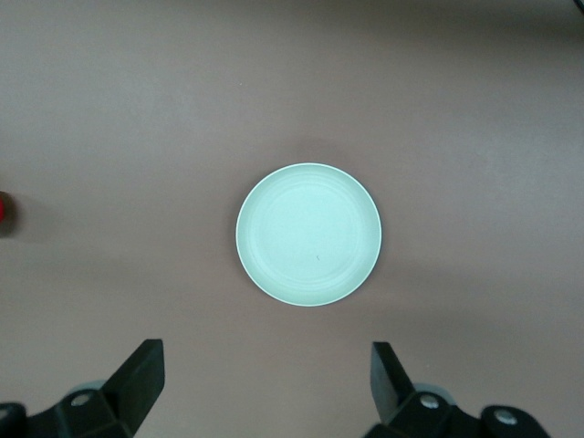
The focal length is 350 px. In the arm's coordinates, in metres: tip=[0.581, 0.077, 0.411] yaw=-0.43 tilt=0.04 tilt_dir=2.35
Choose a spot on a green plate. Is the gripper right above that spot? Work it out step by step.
Green plate: at (308, 234)
Spot straight below the gripper: (293, 231)
Offset right in the image ≈ 0.024 m
Offset up in the image ≈ -0.004 m
Image right, in the arm's axes = (cos(yaw), sin(yaw)) = (cos(-0.43), sin(-0.43)) = (0.909, -0.417)
Image up, in the arm's axes = (-sin(yaw), cos(yaw)) = (0.417, 0.909)
Move = offset right × image right + offset up × image up = 0.024 × (0.909, -0.417) + (-0.004) × (0.417, 0.909) = (0.020, -0.014) m
Goal = tip + move = (0.581, 0.077) + (0.020, -0.014) = (0.601, 0.063) m
Distance to move = √(0.020² + (-0.014)²) = 0.024 m
Lined up (within 0.02 m)? 0.024 ≥ 0.02, so no
